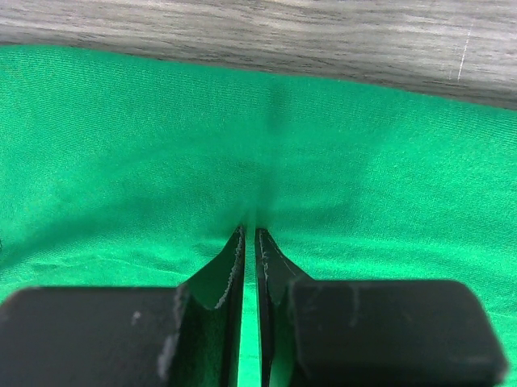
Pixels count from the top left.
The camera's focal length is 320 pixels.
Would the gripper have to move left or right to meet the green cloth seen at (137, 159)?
Left
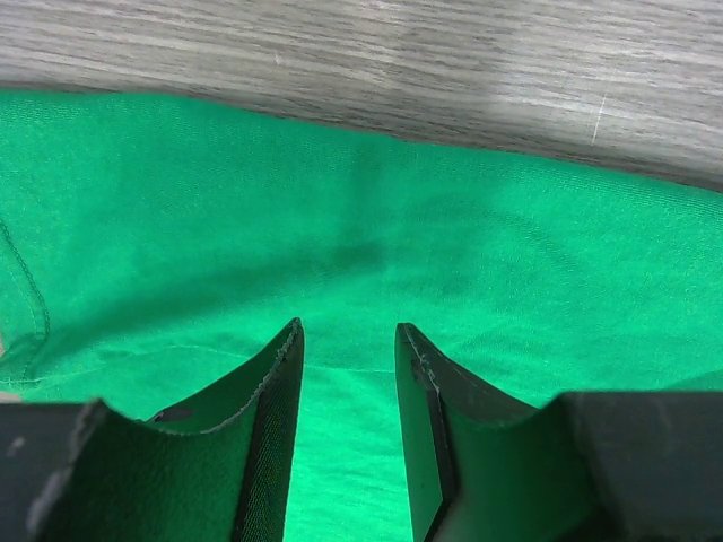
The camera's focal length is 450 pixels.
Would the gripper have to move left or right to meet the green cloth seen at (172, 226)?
Left
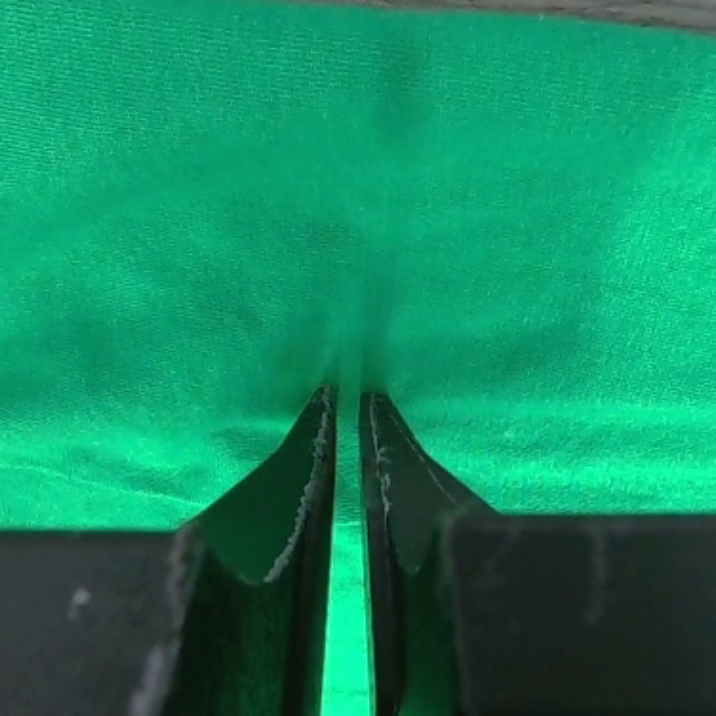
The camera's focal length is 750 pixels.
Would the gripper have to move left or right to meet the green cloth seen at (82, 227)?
Left
